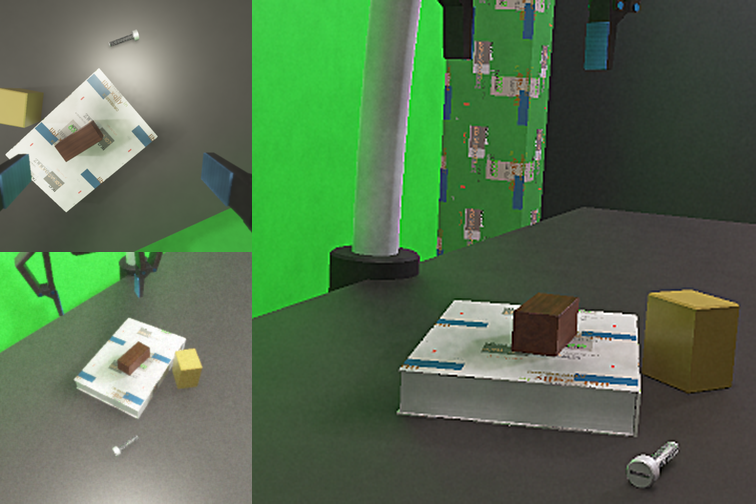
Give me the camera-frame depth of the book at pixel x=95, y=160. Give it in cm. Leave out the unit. 30.1
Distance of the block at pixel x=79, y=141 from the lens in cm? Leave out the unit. 26.6
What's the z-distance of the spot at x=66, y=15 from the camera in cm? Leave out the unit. 28.2
